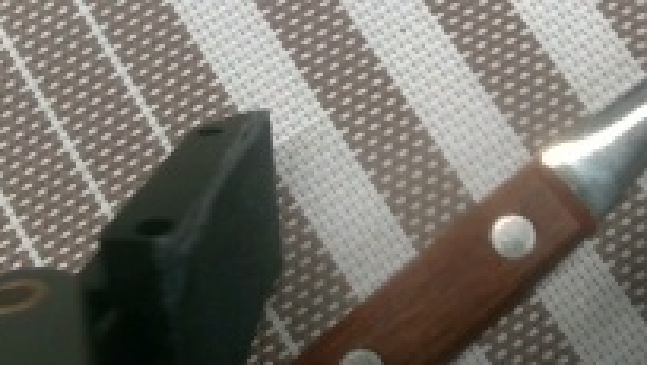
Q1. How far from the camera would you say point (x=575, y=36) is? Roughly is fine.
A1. 11 cm.

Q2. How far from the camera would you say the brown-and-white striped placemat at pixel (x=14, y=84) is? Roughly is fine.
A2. 12 cm.

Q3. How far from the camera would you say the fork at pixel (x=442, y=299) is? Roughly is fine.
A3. 10 cm.

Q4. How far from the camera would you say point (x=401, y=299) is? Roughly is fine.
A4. 10 cm.

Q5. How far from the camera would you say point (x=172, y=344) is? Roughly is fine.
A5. 7 cm.

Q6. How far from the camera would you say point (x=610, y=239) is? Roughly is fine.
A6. 10 cm.

